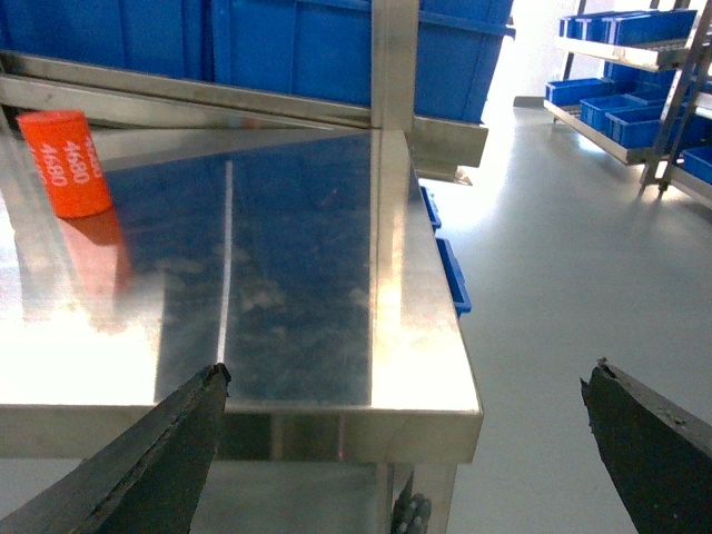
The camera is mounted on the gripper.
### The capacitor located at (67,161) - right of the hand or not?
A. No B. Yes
A

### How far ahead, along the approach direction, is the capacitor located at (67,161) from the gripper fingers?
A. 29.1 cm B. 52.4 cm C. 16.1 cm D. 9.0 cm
A

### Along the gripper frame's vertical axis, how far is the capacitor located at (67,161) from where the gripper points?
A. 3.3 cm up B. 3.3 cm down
B

